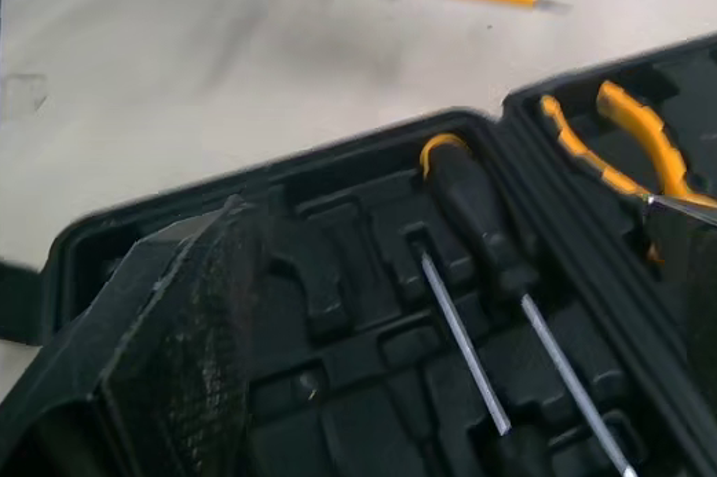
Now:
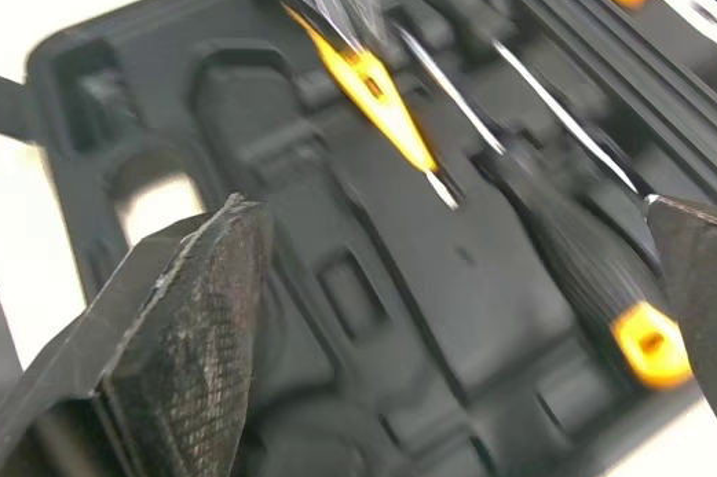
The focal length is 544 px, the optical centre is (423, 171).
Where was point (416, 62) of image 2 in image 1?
[432, 297]
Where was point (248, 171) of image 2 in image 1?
hidden
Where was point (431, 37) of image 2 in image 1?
[451, 269]
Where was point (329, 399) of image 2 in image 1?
out of view
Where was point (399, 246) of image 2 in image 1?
out of view
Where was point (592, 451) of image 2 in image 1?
out of view
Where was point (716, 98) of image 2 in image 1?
out of view
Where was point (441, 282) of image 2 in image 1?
out of view
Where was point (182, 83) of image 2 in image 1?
hidden
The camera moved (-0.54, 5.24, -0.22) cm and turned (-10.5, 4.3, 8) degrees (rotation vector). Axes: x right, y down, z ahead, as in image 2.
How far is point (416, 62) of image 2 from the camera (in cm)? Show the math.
Match in image 1: (432, 297)
Lens distortion: small
Corrected for the turn = (432, 297) rotated by (10.5, -4.3, -8) degrees = (402, 196)
Shift in y = 196 − 62 = 134 px
Pixels from centre = 196 − 171 = 25 px
Depth = (focal length × move down − pixels from centre × move ahead) ÷ shift = (544 × 5.24 − 25 × (-0.22)) ÷ 134 = (2850.56 − (-5.5)) ÷ 134 = 2856.06 ÷ 134 = 21.3 cm
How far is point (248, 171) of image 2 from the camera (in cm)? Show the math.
Match in image 1: hidden, so can't triangulate
Estimated depth ≈ 19.8 cm
